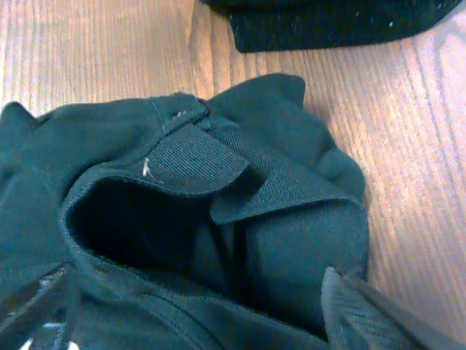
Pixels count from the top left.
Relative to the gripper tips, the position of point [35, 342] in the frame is lower.
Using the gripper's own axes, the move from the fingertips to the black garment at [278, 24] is 66 millimeters right, 76 millimeters up and 233 millimeters forward.
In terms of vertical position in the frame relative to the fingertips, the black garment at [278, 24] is further up.
